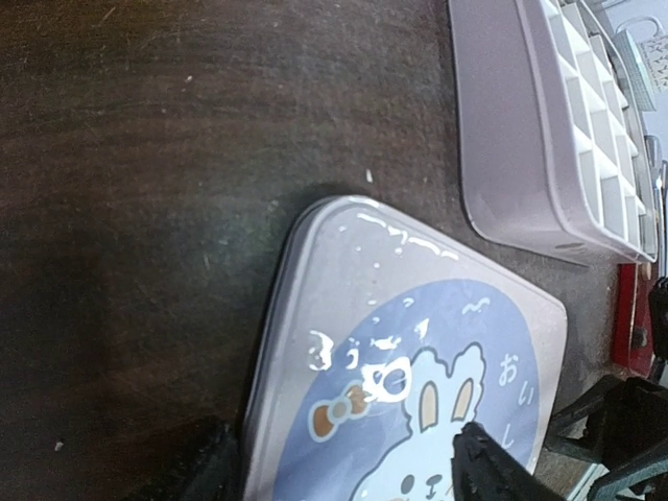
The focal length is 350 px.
Out of the lid at (418,344) and the spot at (201,217), which is closer in? spot at (201,217)
Let me know the depth of the spot at (503,362). Answer in mm. Leave out the unit. 153
Estimate how far from the lens the spot at (348,197) is. Answer in mm. Leave out the unit. 111
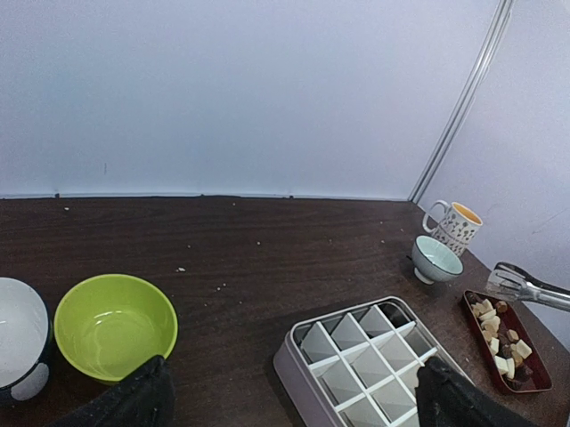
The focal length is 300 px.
Out of the spot at (241,334) and the green bowl at (116,325), which is closer in? green bowl at (116,325)
Let me know the depth of the spot at (473,375). Answer in mm. Leave out the unit. 358
Estimate how far from the lens the spot at (86,228) is. Answer in mm. Leave out the unit. 355
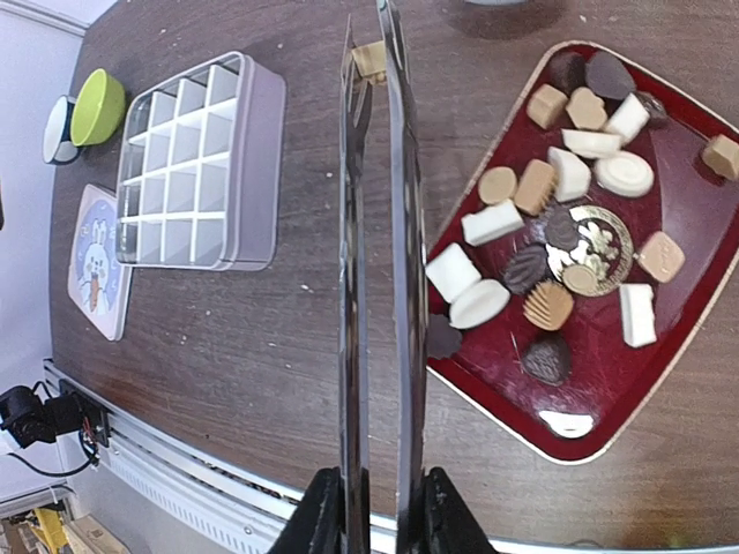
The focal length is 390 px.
Out of the chocolate at (555,242) and the spot at (75,115), which is closer in? chocolate at (555,242)
Let me know the depth of the spot at (126,186). Answer in mm. Leave out the unit. 349
Estimate how far from the lens the red tray at (613,381) is. Answer in mm. Leave out the unit. 210
